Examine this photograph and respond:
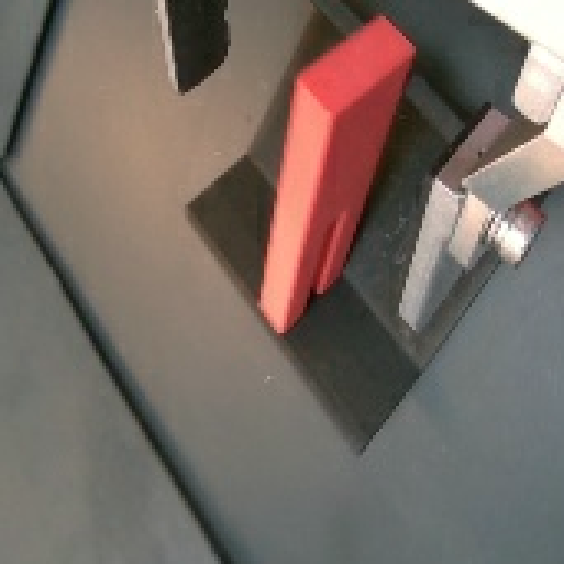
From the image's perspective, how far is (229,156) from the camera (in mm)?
280

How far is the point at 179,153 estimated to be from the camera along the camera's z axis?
298 millimetres

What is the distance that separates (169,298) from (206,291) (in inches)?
1.14

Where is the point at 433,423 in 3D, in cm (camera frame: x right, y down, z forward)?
(6.9, 4.9, 23.8)

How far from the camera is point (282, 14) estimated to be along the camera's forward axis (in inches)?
10.06

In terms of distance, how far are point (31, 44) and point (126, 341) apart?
0.544 feet

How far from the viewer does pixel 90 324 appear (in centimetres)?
35.3

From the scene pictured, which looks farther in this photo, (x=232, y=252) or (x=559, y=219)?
(x=232, y=252)

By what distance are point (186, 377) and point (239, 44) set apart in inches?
5.85

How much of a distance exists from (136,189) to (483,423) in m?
0.220

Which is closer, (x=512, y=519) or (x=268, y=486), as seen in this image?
(x=512, y=519)

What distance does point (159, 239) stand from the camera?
1.025ft

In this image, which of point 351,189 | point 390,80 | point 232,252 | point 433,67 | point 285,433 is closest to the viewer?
point 390,80

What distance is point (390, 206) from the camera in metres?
0.230

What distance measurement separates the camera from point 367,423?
220mm

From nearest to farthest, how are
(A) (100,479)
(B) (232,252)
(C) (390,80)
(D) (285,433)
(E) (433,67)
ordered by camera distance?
1. (C) (390,80)
2. (E) (433,67)
3. (B) (232,252)
4. (D) (285,433)
5. (A) (100,479)

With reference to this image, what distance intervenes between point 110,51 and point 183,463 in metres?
0.199

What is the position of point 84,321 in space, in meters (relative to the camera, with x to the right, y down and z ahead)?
(-0.137, 0.021, 0.355)

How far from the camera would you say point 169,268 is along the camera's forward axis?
0.311 metres

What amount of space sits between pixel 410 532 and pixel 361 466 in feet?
0.105

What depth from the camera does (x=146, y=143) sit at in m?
0.310

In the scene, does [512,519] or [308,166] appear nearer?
[308,166]

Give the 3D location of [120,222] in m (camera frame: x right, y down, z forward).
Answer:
(-0.104, -0.029, 0.329)
